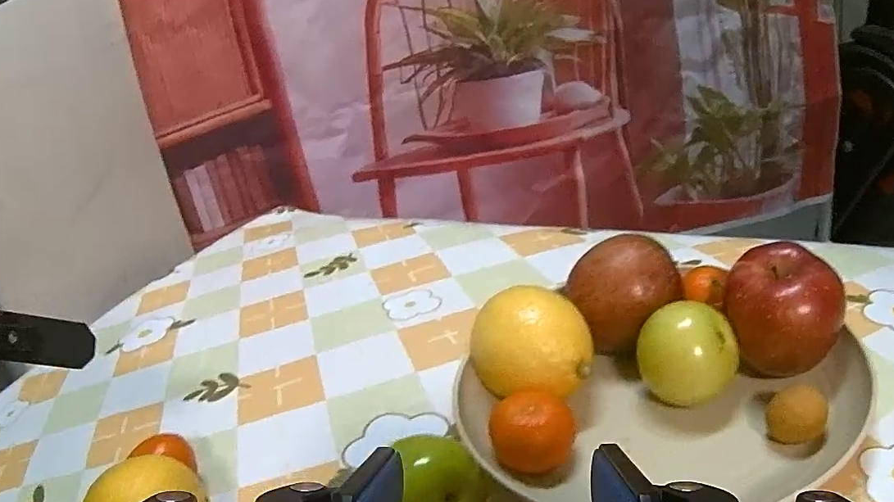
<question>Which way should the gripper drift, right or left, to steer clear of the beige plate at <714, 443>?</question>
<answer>left</answer>
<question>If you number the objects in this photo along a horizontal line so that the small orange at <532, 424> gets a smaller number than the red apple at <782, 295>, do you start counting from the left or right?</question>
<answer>left</answer>
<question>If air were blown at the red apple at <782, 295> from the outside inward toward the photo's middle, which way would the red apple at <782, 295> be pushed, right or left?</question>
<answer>left</answer>
